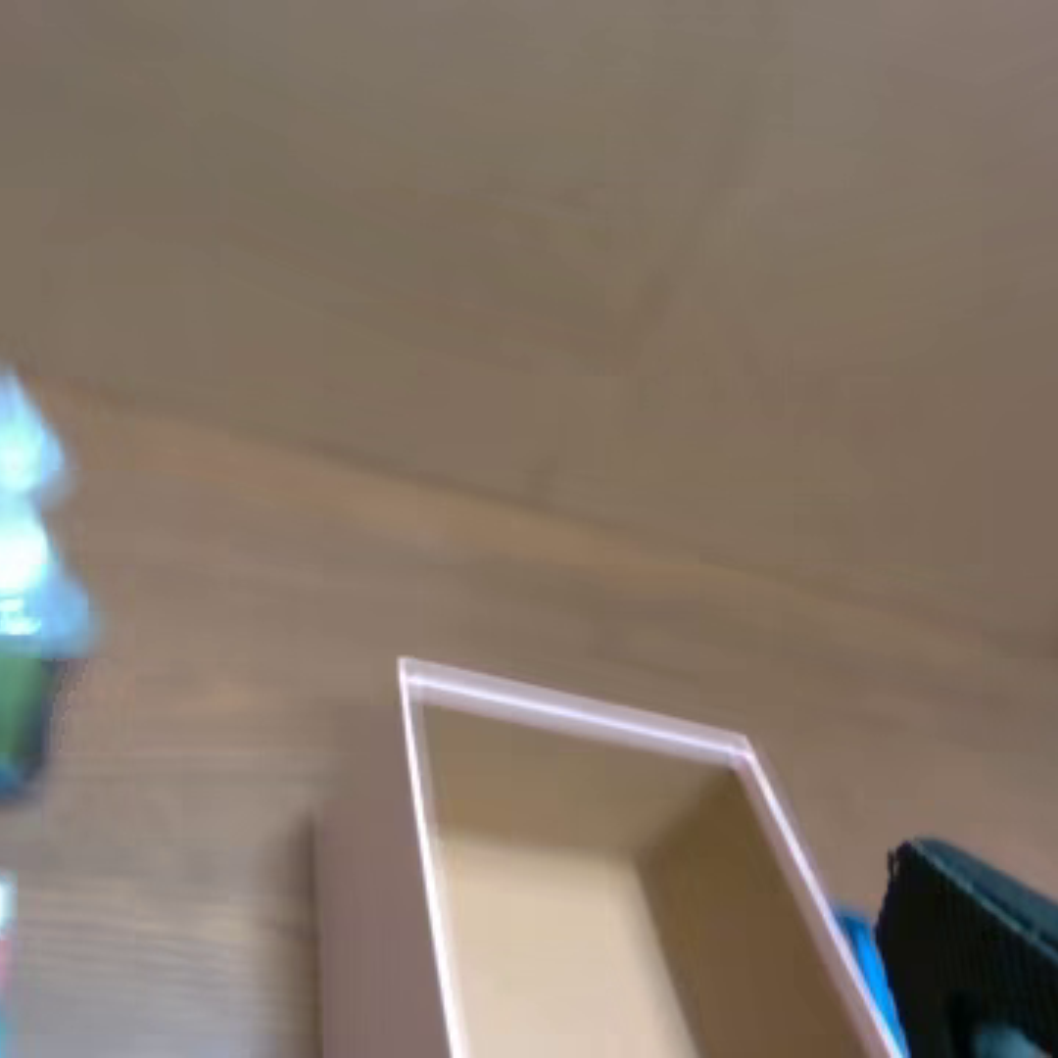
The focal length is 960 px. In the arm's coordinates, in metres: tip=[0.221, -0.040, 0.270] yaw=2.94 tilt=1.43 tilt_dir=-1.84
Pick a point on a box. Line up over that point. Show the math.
Box: pixel (577, 909)
Going straight down, the gripper lands: below the picture
Offset right in the picture ≈ 0.211 m
Offset up in the picture ≈ 0.220 m
Picture right, in the arm's axes = (cos(yaw), sin(yaw)) = (cos(2.94), sin(2.94)) = (-0.980, 0.200)
Picture up, in the arm's axes = (-sin(yaw), cos(yaw)) = (-0.200, -0.980)
Move = offset right · picture right + offset up · picture up = 0.211 · (-0.980, 0.200) + 0.220 · (-0.200, -0.980) = (-0.251, -0.173) m
Goal = tip + move = (0.221, -0.040) + (-0.251, -0.173) = (-0.030, -0.213) m
Length of the move = √((-0.251)² + (-0.173)²) = 0.305 m
Lined up before the move (within 0.02 m)? 0.305 ≥ 0.02, so no
